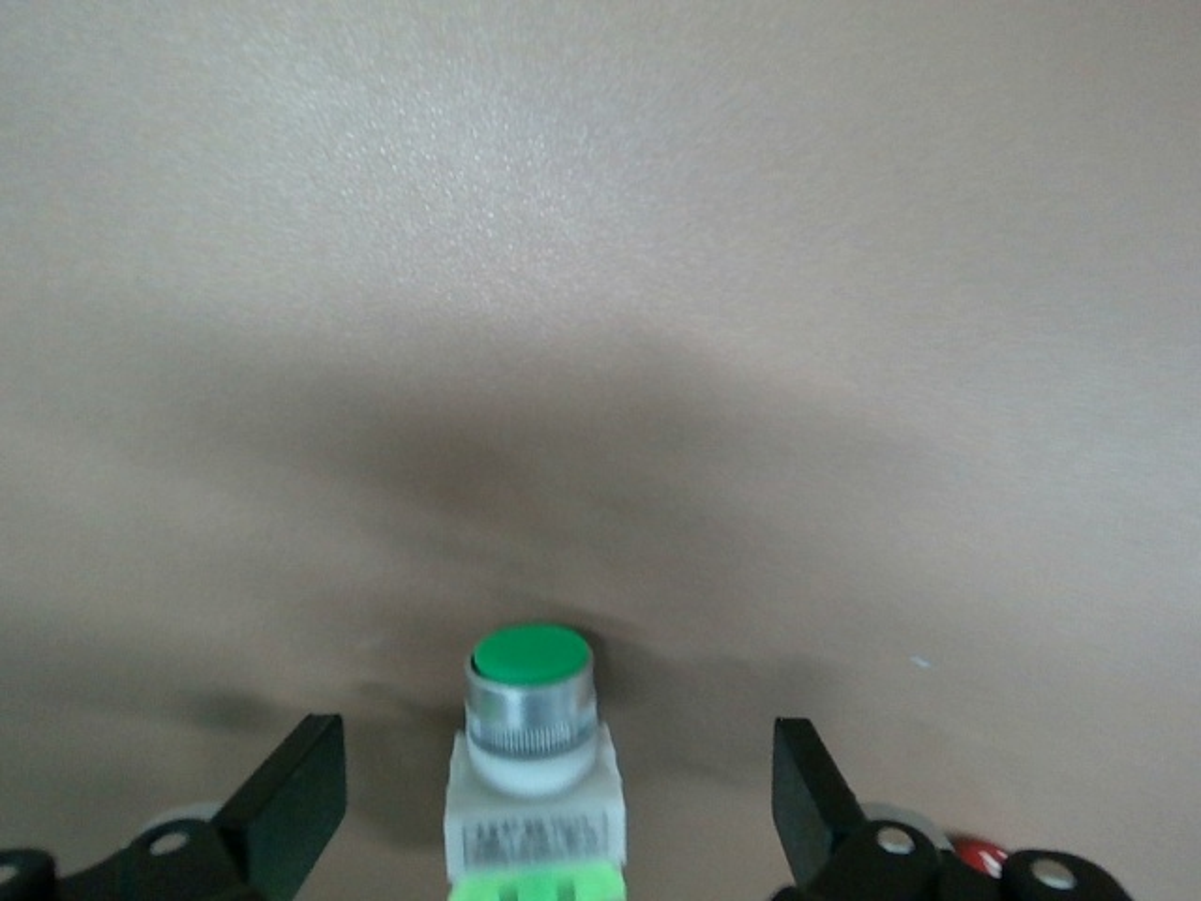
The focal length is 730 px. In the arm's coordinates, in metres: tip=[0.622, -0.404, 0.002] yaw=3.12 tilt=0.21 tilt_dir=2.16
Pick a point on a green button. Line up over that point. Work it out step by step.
Green button: pixel (522, 656)
Spot straight below the gripper: (560, 733)
Error right in the image ~ -0.007 m
Error up in the image ~ 0.023 m
Image right, in the arm's axes = (cos(yaw), sin(yaw)) = (cos(3.12), sin(3.12)) = (-1.000, 0.022)
Image up, in the arm's axes = (-sin(yaw), cos(yaw)) = (-0.022, -1.000)
Move = error right * image right + error up * image up = -0.007 * (-1.000, 0.022) + 0.023 * (-0.022, -1.000) = (0.006, -0.023) m
New position = tip + move = (0.622, -0.404) + (0.006, -0.023) = (0.628, -0.427) m
Distance to move = sqrt(0.006**2 + (-0.023)**2) = 0.024 m
Already lined up (within 0.02 m)? 0.024 >= 0.02, so no
